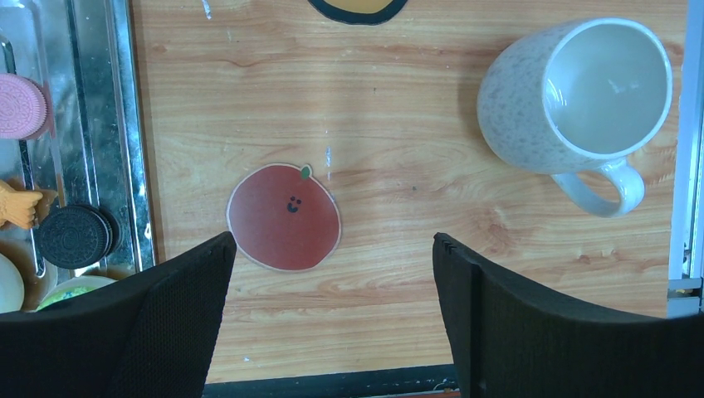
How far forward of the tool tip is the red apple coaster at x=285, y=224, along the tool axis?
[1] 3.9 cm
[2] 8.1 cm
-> [2] 8.1 cm
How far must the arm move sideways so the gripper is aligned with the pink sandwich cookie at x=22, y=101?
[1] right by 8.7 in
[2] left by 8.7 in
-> [2] left by 8.7 in
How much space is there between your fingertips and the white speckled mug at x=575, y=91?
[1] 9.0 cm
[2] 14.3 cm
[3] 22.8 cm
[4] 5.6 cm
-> [3] 22.8 cm
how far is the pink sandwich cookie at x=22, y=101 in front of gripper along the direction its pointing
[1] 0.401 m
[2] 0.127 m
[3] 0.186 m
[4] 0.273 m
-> [2] 0.127 m
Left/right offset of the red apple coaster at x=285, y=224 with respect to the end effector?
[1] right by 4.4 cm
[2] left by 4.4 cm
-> [2] left by 4.4 cm
